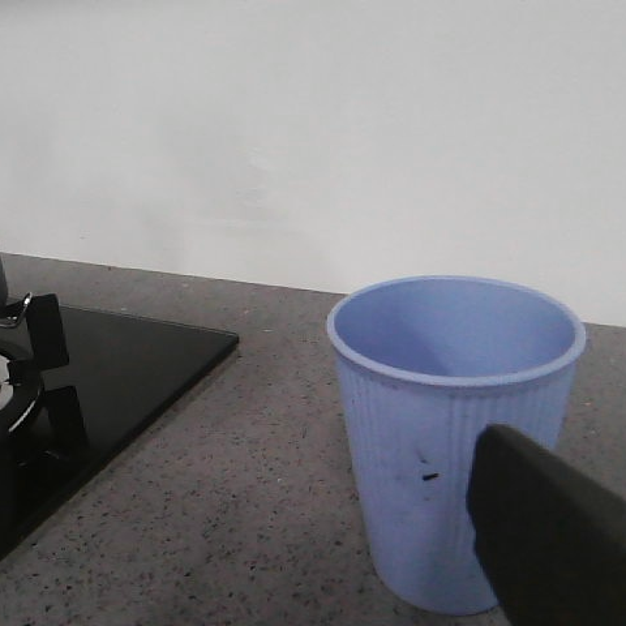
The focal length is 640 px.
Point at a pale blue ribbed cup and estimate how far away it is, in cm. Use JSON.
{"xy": [445, 357], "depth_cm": 26.0}
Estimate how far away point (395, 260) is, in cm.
48.7
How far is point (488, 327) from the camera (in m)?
0.247
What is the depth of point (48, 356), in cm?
40.0
